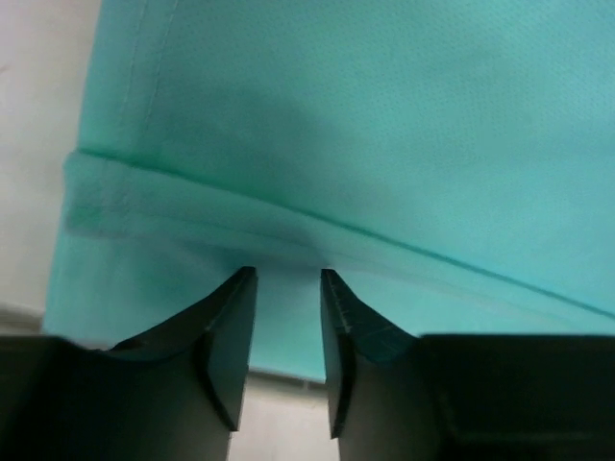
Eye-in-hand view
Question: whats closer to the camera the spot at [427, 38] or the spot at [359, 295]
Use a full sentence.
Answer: Comparing how far the spot at [427, 38] and the spot at [359, 295] are from the camera, the nearer is the spot at [427, 38].

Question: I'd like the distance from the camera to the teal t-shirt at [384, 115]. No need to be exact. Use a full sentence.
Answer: The camera sees the teal t-shirt at [384, 115] at a depth of 5 in.

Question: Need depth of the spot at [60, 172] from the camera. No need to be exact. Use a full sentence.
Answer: The estimated depth of the spot at [60, 172] from the camera is 5 in.

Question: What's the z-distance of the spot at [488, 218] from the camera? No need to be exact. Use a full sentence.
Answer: The spot at [488, 218] has a depth from the camera of 6 in.

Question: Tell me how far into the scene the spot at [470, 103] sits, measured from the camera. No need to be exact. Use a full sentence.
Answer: The camera sees the spot at [470, 103] at a depth of 5 in.

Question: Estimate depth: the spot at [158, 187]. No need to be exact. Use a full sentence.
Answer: The picture puts the spot at [158, 187] at a depth of 5 in.

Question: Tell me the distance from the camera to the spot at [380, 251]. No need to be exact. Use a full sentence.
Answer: The spot at [380, 251] lies at roughly 6 in from the camera.

